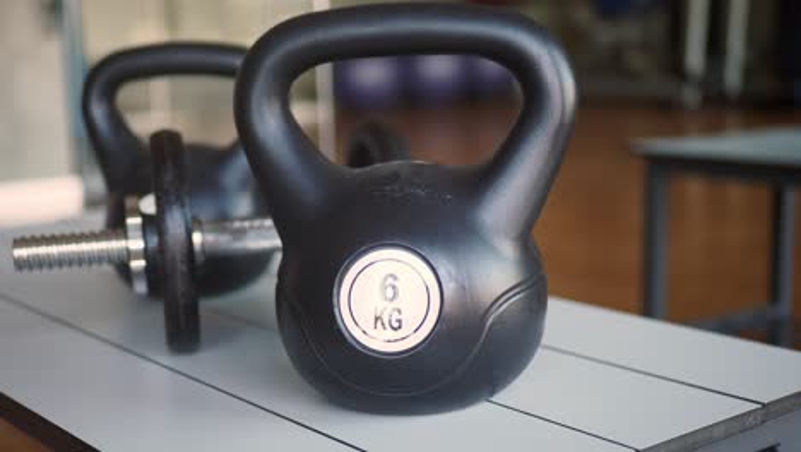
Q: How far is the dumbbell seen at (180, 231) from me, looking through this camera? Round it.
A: Estimated at 4 ft.
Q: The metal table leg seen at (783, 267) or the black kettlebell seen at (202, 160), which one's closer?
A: It's the black kettlebell.
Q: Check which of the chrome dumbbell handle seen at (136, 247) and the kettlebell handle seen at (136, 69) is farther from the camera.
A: It's the kettlebell handle.
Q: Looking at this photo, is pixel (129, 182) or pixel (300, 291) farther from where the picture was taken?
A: Pixel (129, 182) lies farther out.
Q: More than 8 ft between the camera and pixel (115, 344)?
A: No.
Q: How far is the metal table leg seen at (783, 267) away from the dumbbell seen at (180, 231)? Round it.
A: About 7 ft apart.
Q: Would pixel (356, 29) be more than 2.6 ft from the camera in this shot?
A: Yes.
